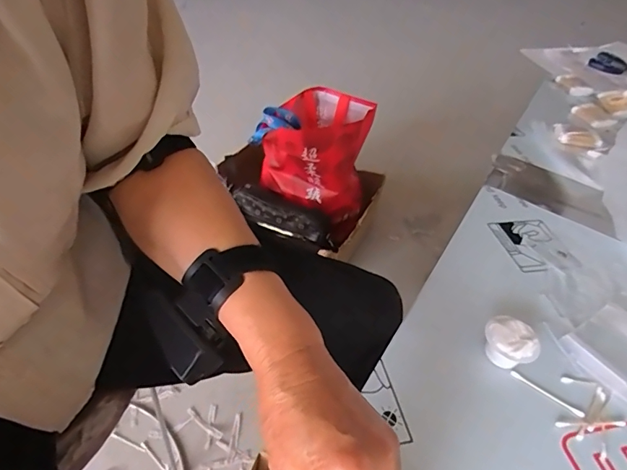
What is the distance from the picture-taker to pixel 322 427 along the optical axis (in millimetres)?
242

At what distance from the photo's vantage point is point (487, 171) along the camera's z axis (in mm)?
1235

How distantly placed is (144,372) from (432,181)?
113.5cm

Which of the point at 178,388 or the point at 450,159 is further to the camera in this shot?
the point at 450,159

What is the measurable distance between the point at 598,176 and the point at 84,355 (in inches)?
30.49

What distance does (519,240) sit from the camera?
603 mm

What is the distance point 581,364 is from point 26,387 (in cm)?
50.4

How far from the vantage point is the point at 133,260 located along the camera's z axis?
0.38 meters

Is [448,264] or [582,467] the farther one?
[448,264]

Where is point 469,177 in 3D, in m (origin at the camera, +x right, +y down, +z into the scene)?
(0.448, -0.165, 1.280)

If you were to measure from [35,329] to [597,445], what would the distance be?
0.47 m

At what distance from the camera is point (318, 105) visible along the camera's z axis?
1099mm

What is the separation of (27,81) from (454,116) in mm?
1452

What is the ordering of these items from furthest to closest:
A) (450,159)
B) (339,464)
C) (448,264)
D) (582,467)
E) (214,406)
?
(450,159) → (214,406) → (448,264) → (582,467) → (339,464)

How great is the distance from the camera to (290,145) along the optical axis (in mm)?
961

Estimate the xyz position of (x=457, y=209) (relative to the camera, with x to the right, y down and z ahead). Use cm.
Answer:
(40.0, -7.0, 124.1)

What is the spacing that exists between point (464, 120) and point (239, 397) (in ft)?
3.55

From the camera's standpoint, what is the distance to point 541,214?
656 mm

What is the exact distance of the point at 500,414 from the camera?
42.4 cm

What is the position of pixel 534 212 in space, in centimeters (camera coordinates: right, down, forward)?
(32.5, -3.3, 65.6)

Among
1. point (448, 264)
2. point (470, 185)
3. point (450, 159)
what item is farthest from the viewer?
point (450, 159)

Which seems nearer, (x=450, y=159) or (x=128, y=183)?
(x=128, y=183)

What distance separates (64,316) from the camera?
307mm
